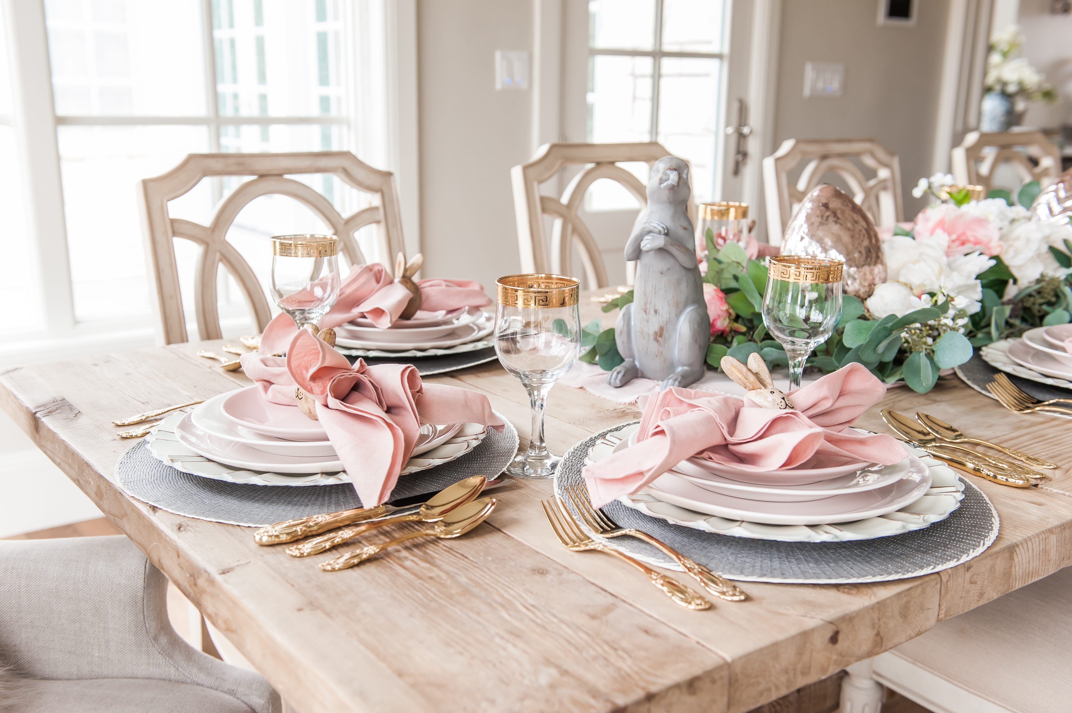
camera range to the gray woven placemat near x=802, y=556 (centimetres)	115
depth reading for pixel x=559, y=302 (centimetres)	131
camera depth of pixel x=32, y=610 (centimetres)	150
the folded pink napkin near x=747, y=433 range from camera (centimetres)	122
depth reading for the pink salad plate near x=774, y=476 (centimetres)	121
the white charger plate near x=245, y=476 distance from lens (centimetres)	127
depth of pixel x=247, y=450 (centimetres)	133
